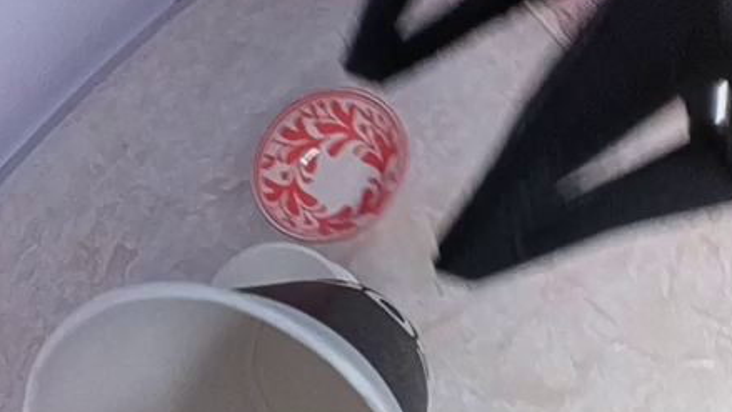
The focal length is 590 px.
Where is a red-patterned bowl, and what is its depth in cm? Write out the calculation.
Position in the image: (330, 160)
Endpoints: (270, 125), (387, 203)
Size in pixels = √((387 − 270)² + (203 − 125)²) = 141 px
Physical size ≈ 10.3 cm
Depth = focal length × physical size / size in pixels = 590 × 10.3 / 141 = 43.1 cm
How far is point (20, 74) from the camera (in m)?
0.505
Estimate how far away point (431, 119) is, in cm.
46.1
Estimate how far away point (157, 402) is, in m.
0.139
